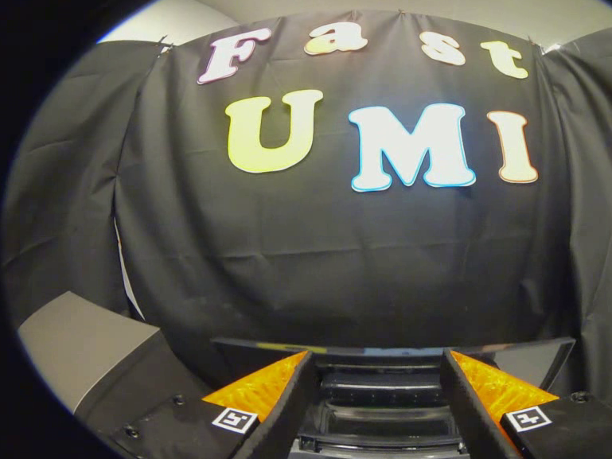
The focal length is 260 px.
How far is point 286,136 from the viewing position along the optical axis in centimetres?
79.7

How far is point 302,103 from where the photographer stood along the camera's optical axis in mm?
781

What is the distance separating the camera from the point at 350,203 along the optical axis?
2.441 ft

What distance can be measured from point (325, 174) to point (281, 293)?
441 millimetres

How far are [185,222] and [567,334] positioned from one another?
4.527 ft

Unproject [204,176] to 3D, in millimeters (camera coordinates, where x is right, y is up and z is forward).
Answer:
(-359, 209, 834)

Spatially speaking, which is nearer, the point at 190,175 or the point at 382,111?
the point at 382,111

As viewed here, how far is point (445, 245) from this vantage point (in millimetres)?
677

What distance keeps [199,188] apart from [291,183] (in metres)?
0.328

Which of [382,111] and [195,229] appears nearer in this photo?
[382,111]

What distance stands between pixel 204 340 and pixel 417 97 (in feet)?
4.058

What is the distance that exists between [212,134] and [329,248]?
0.610 metres

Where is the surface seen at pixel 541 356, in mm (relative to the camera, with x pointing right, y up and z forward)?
(202, -132, 133)

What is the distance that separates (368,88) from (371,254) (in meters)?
0.619

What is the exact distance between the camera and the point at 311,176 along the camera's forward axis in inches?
30.57

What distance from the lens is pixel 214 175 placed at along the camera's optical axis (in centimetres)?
83.3

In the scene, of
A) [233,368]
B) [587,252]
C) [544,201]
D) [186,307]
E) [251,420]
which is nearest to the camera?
[251,420]

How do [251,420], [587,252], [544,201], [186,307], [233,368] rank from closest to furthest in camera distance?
[251,420]
[233,368]
[587,252]
[544,201]
[186,307]

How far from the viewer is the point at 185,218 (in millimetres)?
853

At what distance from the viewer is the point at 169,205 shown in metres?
0.841

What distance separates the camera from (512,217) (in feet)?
2.064

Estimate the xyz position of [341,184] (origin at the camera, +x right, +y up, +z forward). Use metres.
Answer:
(0.097, 0.153, 0.752)

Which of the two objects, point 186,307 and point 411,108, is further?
point 186,307
